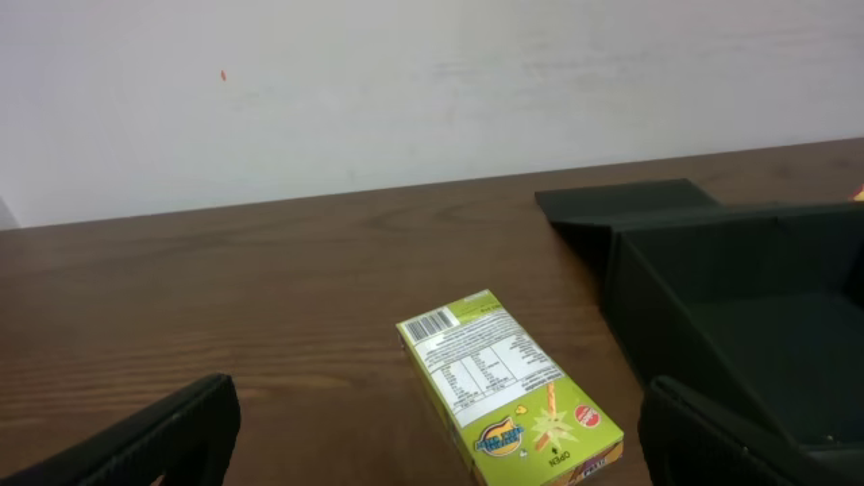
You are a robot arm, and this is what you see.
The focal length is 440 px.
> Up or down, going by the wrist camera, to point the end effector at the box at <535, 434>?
Down.
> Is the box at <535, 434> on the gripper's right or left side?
Right.
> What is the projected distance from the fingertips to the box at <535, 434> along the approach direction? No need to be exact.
10 cm.
